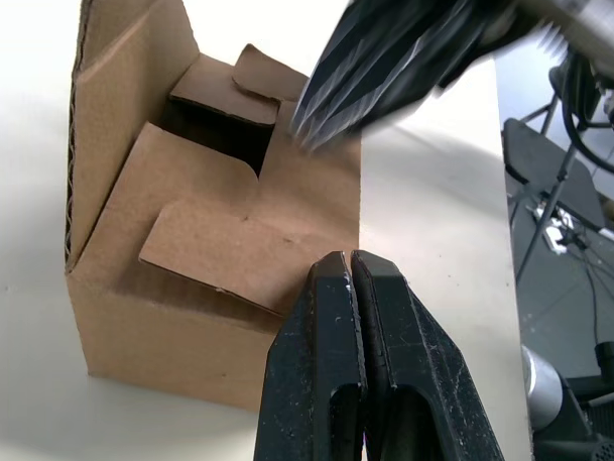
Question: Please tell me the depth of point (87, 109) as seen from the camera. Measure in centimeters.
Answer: 7

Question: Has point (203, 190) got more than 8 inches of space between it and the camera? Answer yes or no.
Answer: no

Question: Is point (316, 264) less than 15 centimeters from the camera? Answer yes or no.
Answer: yes

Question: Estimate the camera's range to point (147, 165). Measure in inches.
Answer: 4

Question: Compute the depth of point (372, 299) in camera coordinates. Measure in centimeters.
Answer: 7

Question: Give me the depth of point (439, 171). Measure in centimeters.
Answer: 30

